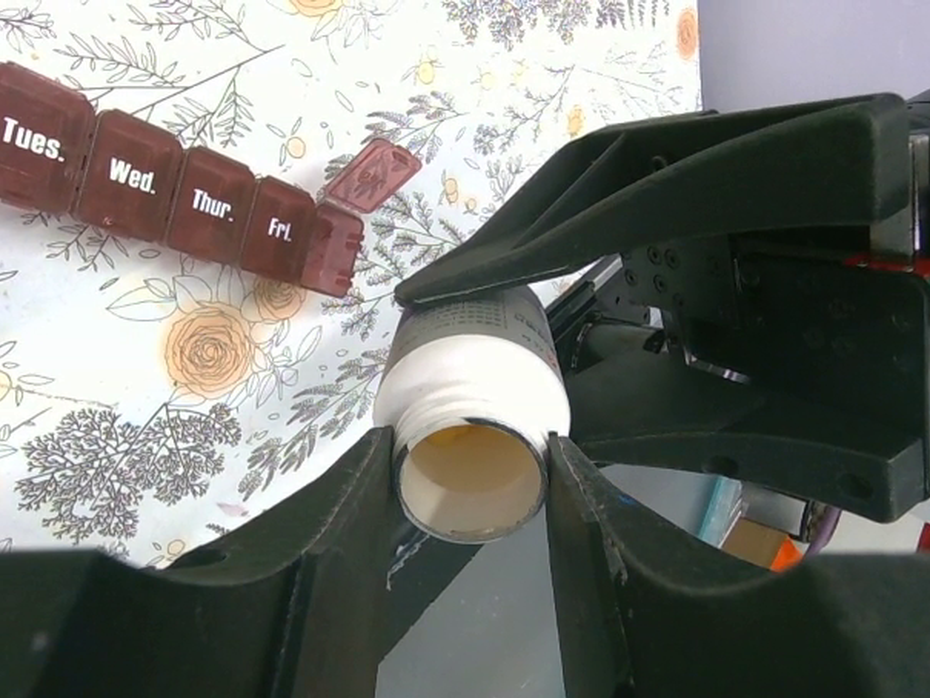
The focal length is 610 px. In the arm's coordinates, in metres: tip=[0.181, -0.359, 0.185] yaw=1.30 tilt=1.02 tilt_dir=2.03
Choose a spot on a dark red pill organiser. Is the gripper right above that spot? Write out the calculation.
Dark red pill organiser: pixel (111, 169)
Spot straight below the gripper: (471, 447)
Offset right in the image ≈ -0.022 m
Offset up in the image ≈ 0.070 m
Image right, in the arm's axes = (cos(yaw), sin(yaw)) = (cos(1.30), sin(1.30)) = (0.267, 0.964)
Image up, in the arm's axes = (-sin(yaw), cos(yaw)) = (-0.964, 0.267)
Move = offset right × image right + offset up × image up = -0.022 × (0.267, 0.964) + 0.070 × (-0.964, 0.267) = (-0.073, -0.003) m
Target = tip + move = (0.181, -0.359) + (-0.073, -0.003) = (0.108, -0.362) m
Length of the move = √((-0.073)² + (-0.003)²) = 0.073 m
Lined up (within 0.02 m)? 0.073 ≥ 0.02, so no
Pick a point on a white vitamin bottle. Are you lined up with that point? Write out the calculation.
White vitamin bottle: pixel (474, 398)
Spot straight below the gripper: (471, 447)
Offset right in the image ≈ -0.009 m
Offset up in the image ≈ 0.016 m
Image right, in the arm's axes = (cos(yaw), sin(yaw)) = (cos(1.30), sin(1.30)) = (0.267, 0.964)
Image up, in the arm's axes = (-sin(yaw), cos(yaw)) = (-0.964, 0.267)
Move = offset right × image right + offset up × image up = -0.009 × (0.267, 0.964) + 0.016 × (-0.964, 0.267) = (-0.018, -0.004) m
Target = tip + move = (0.181, -0.359) + (-0.018, -0.004) = (0.163, -0.363) m
Length of the move = √((-0.018)² + (-0.004)²) = 0.018 m
Lined up (within 0.02 m)? 0.018 < 0.02, so yes
